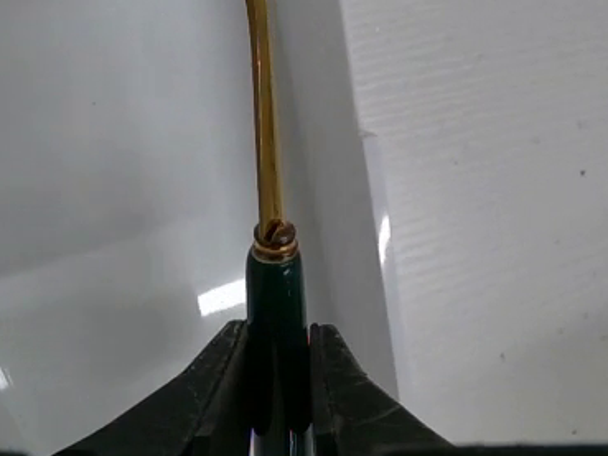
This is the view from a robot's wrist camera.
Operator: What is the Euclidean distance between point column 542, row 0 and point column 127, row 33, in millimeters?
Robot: It comes to 131 millimeters.
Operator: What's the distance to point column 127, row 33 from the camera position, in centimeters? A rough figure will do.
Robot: That's 16 centimeters.
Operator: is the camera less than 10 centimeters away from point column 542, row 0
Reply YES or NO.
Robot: NO
